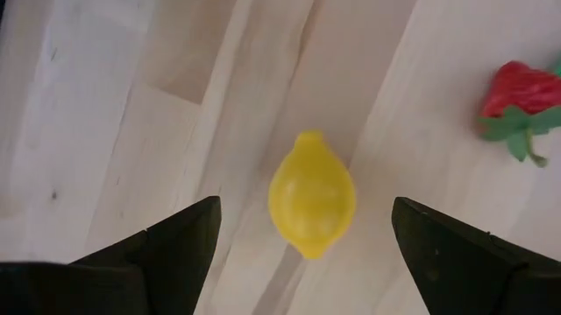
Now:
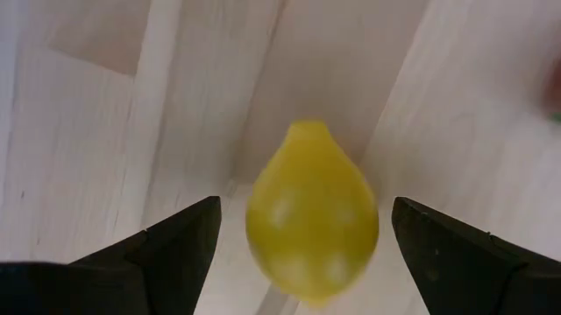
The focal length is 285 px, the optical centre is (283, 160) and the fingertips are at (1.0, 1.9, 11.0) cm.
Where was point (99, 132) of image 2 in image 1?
[172, 142]
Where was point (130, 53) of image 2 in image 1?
[199, 90]
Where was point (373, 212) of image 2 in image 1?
[353, 190]
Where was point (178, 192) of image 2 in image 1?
[221, 183]
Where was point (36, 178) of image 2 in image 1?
[127, 171]
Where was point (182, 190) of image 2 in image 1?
[225, 181]
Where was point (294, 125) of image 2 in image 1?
[302, 133]
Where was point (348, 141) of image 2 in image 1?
[340, 149]
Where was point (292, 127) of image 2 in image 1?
[301, 134]
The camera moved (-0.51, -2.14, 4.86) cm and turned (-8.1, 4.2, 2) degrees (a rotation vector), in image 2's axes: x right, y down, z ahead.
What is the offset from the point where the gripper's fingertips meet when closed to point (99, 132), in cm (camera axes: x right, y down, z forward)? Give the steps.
Match in image 1: (172, 142)
Lens distortion: small
Without the rotation = (172, 142) rotated by (8.1, -4.2, -2) degrees = (143, 104)
Shift in x = 143 - 99 = 44 px
Pixels from centre = 143 - 283 = -140 px
Depth = (focal length * move right - pixels from centre * move ahead) / shift = (285 * (-0.51) - (-140) * 4.86) / 44 = (-145.35 - (-680.4)) / 44 = 535.05 / 44 = 12.2 cm
Right of the camera = (x - centre x) * depth / focal length = (99 - 283) * 12.2 / 285 = -7.9 cm
Down from the camera = (y - centre y) * depth / focal length = (132 - 160) * 12.2 / 285 = -1.2 cm
From the fingertips = (right, down, depth) - fingertips = (-7.9, -1.2, 12.2) - (1.0, 1.9, 11.0) = (-8.9, -3.1, 1.2) cm
Between the fingers? no
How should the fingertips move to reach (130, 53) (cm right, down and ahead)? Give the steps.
Match in image 1: (199, 90)
Lens distortion: small
Without the rotation = (199, 90) rotated by (8.1, -4.2, -2) degrees = (168, 47)
Shift in x = 168 - 130 = 38 px
Pixels from centre = 168 - 283 = -115 px
Depth = (focal length * move right - pixels from centre * move ahead) / shift = (285 * (-0.51) - (-115) * 4.86) / 38 = (-145.35 - (-558.9)) / 38 = 413.55 / 38 = 10.9 cm
Right of the camera = (x - centre x) * depth / focal length = (130 - 283) * 10.9 / 285 = -5.9 cm
Down from the camera = (y - centre y) * depth / focal length = (53 - 160) * 10.9 / 285 = -4.1 cm
From the fingertips = (right, down, depth) - fingertips = (-5.9, -4.1, 10.9) - (1.0, 1.9, 11.0) = (-6.9, -6.0, -0.1) cm
Between the fingers? no
